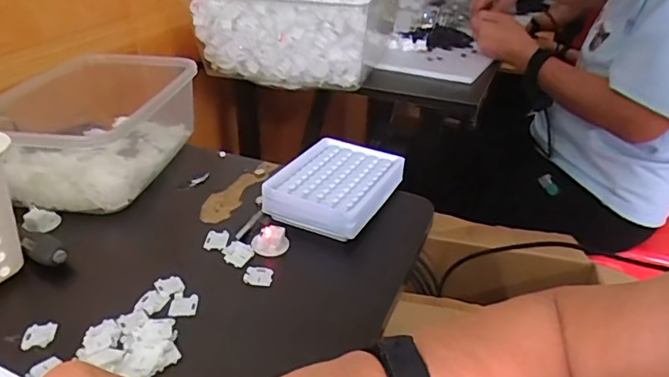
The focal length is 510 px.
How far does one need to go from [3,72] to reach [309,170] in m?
0.534

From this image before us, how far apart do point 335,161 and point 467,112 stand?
0.366 metres

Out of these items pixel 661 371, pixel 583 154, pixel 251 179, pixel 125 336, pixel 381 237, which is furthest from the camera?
pixel 583 154

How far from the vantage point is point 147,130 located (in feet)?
2.109

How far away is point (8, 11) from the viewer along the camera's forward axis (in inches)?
27.69

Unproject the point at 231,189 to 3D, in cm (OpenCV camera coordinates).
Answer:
(-10.9, 0.1, 54.4)

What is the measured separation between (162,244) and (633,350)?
0.380m

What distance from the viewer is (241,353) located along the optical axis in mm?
377

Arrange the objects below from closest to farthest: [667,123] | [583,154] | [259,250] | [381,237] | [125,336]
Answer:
[125,336]
[259,250]
[381,237]
[667,123]
[583,154]

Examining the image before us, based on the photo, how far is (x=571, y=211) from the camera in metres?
0.898

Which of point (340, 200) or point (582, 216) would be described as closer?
point (340, 200)

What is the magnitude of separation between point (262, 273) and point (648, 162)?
2.343 ft

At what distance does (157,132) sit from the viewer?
638mm

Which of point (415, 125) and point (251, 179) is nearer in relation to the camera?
point (251, 179)

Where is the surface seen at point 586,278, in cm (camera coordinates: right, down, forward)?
(35.9, 12.8, 73.3)

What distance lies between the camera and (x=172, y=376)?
1.142 ft

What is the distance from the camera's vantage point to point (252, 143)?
1020mm

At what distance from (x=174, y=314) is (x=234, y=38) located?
0.493m

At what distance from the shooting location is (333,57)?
0.738 m

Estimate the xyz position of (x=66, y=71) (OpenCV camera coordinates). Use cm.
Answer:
(-31.7, -13.9, 60.8)

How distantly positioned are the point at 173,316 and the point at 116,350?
4.6 cm

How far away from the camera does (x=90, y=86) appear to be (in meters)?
0.635
